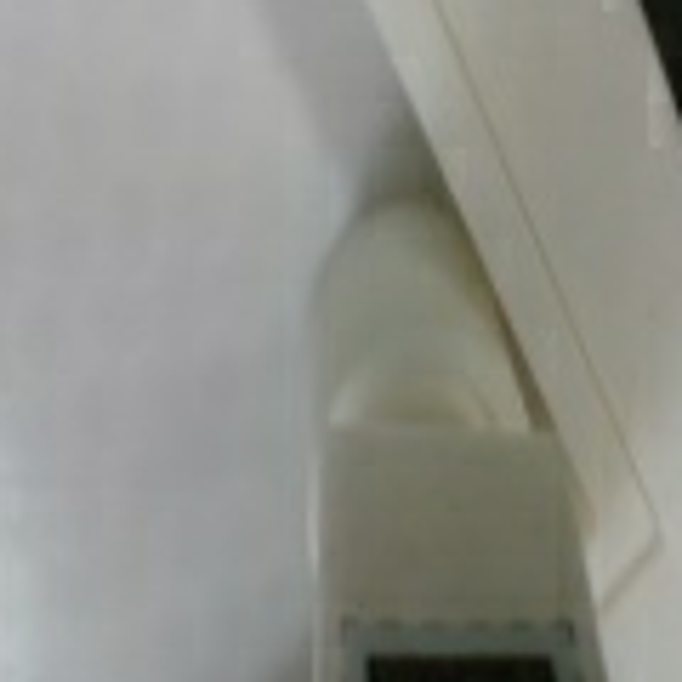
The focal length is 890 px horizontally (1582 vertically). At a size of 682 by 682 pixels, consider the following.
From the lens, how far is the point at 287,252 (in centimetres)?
14.5

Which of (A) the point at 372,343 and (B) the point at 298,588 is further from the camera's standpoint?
(B) the point at 298,588

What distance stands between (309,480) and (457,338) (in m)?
0.040

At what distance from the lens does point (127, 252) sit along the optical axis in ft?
0.472

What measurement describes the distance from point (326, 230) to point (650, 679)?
0.066 metres

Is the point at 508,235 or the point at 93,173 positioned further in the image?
the point at 93,173

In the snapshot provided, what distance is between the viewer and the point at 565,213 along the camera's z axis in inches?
4.67

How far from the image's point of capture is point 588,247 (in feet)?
0.394

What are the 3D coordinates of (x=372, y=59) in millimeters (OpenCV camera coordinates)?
(5, -24, 138)

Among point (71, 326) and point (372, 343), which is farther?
point (71, 326)

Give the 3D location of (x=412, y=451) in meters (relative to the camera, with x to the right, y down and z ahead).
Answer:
(0.007, 0.007, 0.094)

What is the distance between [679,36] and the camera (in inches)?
5.58

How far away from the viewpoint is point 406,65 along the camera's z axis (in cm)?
11.3

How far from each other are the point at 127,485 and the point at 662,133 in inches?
3.59

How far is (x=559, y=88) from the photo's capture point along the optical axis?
114 mm

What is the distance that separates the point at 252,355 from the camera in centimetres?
14.9

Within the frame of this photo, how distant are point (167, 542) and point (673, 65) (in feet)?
0.315

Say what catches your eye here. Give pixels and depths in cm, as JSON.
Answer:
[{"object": "panel", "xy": [71, 264], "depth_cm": 14.4}, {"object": "leg", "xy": [457, 548], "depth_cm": 8.8}]
